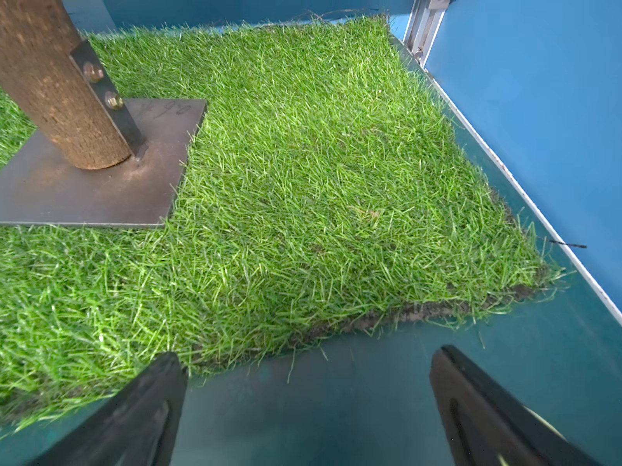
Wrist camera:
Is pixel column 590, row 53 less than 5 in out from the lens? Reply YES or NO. NO.
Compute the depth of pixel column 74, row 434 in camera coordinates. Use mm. 64 mm.
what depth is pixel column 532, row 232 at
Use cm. 20.1 cm.
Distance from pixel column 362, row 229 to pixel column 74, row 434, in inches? 6.4 in.
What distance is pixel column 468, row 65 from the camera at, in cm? 29.2 cm.
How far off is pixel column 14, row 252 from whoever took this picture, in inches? 6.2 in.
